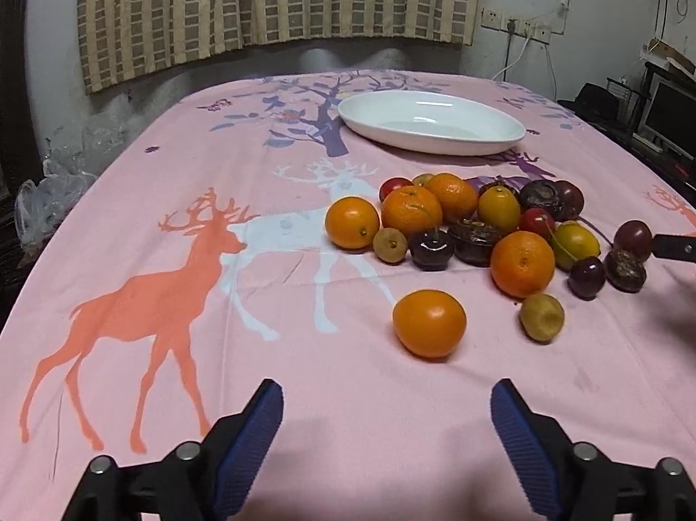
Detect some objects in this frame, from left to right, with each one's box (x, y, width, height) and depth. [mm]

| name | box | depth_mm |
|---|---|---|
| orange fruit | [325, 196, 55, 54] | 218 |
| white oval plate | [338, 90, 188, 66] | 443 |
| red cherry | [379, 177, 34, 25] | 263 |
| orange fruit | [382, 185, 61, 54] | 226 |
| orange fruit | [392, 290, 75, 69] | 161 |
| dark cherry | [409, 230, 45, 41] | 213 |
| orange fruit | [424, 173, 54, 51] | 243 |
| dark cherry | [449, 219, 54, 49] | 221 |
| orange fruit | [477, 185, 44, 48] | 239 |
| orange fruit | [490, 231, 65, 68] | 193 |
| dark cherry | [518, 179, 45, 41] | 261 |
| red cherry | [519, 208, 37, 32] | 242 |
| yellow fruit | [550, 222, 51, 49] | 220 |
| dark cherry | [555, 180, 30, 41] | 271 |
| dark cherry | [568, 257, 38, 43] | 205 |
| dark cherry | [605, 249, 42, 44] | 219 |
| dark cherry | [613, 220, 40, 42] | 233 |

